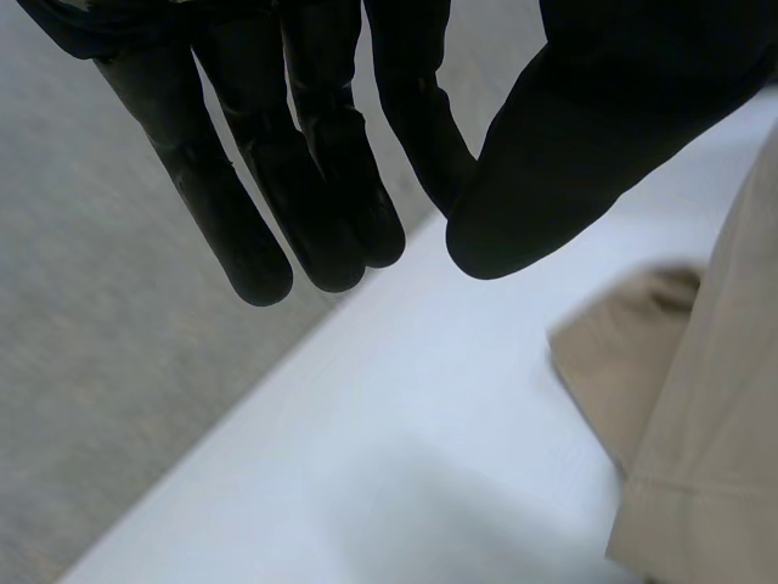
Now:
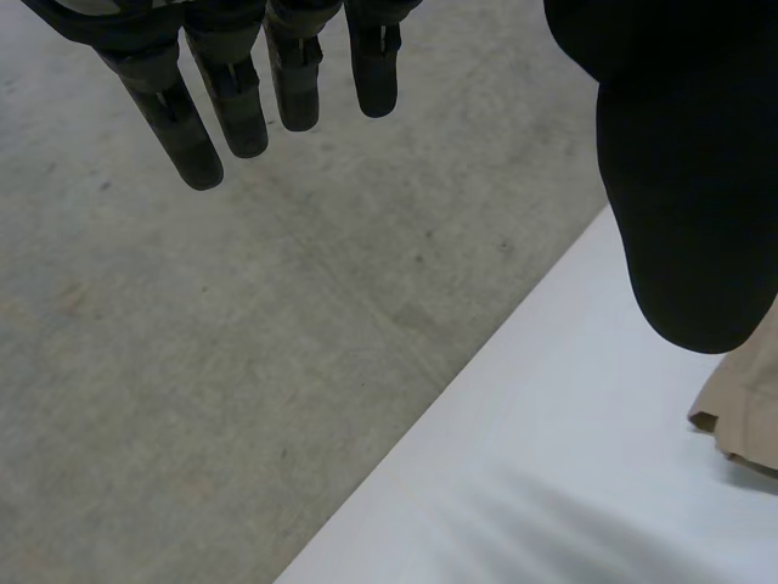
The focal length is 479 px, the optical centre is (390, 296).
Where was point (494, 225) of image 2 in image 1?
[397, 161]
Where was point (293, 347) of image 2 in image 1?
[195, 258]
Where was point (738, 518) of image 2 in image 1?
[562, 415]
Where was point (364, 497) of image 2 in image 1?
[258, 400]
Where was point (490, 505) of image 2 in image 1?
[382, 407]
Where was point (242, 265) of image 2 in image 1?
[144, 169]
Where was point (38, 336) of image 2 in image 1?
out of view
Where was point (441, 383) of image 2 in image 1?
[335, 303]
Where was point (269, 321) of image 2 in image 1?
[171, 230]
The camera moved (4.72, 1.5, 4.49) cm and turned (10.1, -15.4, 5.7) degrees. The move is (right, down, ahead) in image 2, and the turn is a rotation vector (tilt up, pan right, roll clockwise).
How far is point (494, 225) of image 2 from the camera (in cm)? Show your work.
Match in image 1: (397, 161)
Lens distortion: small
With the camera's turn undone = (397, 161) rotated by (-10.1, 15.4, -5.7) degrees = (518, 239)
Disparity in x = 518 − 494 = 24 px
Pixels from centre = 518 − 390 = 128 px
Depth = (focal length × move right − pixels from centre × move ahead) / disparity = (479 × 4.72 − 128 × 4.49) / 24 = (2260.88 − 574.72) / 24 = 1686.16 / 24 = 70.3 cm
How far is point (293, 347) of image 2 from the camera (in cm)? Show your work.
Match in image 1: (195, 258)
Lens distortion: small
With the camera's turn undone = (195, 258) rotated by (-10.1, 15.4, -5.7) degrees = (334, 355)
Disparity in x = 334 − 293 = 41 px
Pixels from centre = 334 − 390 = -56 px
Depth = (focal length × move right − pixels from centre × move ahead) / disparity = (479 × 4.72 − (-56) × 4.49) / 41 = (2260.88 − (-251.44)) / 41 = 2512.32 / 41 = 61.3 cm
